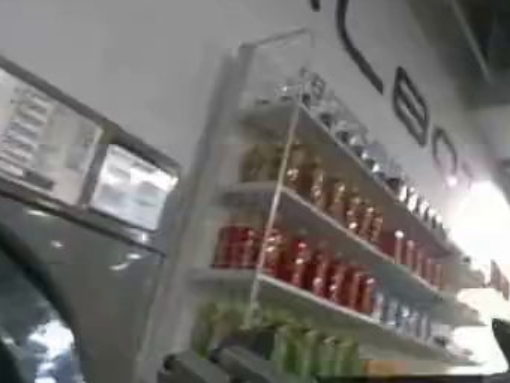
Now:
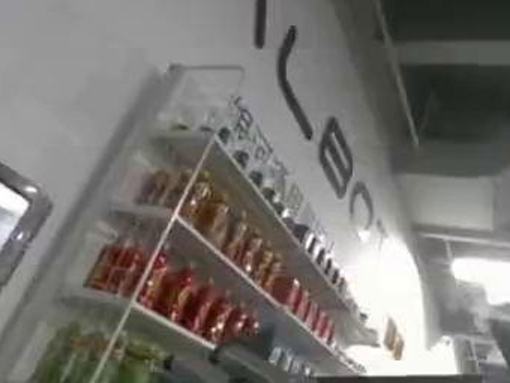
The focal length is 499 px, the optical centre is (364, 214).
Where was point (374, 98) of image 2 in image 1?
[436, 38]
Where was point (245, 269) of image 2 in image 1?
[351, 228]
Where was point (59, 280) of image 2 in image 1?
[188, 265]
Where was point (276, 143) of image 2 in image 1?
[350, 103]
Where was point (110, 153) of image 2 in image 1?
[206, 141]
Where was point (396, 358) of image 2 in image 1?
[505, 298]
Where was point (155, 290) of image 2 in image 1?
[275, 261]
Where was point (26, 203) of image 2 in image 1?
[169, 177]
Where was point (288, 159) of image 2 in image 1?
[365, 117]
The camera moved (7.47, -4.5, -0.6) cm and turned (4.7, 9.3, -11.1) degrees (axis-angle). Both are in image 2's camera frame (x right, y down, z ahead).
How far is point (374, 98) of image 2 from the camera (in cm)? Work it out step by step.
Match in image 1: (436, 38)
Lens distortion: small
Without the rotation = (436, 38) rotated by (-4.7, -9.3, 11.1) degrees = (382, 94)
Shift in x = 382 - 374 = 8 px, too small to triangulate
Depth by eye ≈ 449.3 cm
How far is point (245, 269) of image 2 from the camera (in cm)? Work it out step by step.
Match in image 1: (351, 228)
Lens distortion: small
Without the rotation = (351, 228) rotated by (-4.7, -9.3, 11.1) degrees = (262, 259)
Shift in x = 262 - 245 = 17 px
Pixels from centre = 262 - 364 = -102 px
Depth = (focal length × move right - pixels from centre × move ahead) / shift = (499 × 7.47 - (-102) × (-0.6)) / 17 = (3727.53 - 61.2) / 17 = 3666.33 / 17 = 215.7 cm
